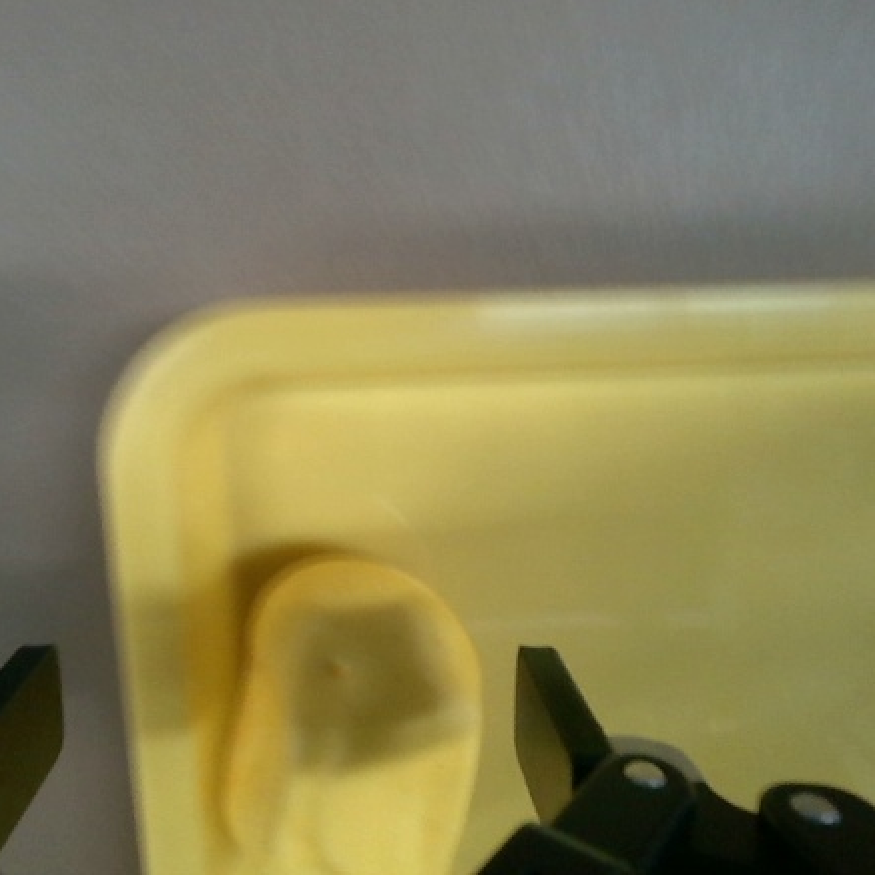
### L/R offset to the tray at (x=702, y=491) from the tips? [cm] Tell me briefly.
10.7 cm to the right, roughly.

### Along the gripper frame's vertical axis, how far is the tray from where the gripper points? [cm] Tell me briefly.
A correction of 3.6 cm up.

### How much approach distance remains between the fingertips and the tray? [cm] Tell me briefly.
Around 4.4 cm to go.

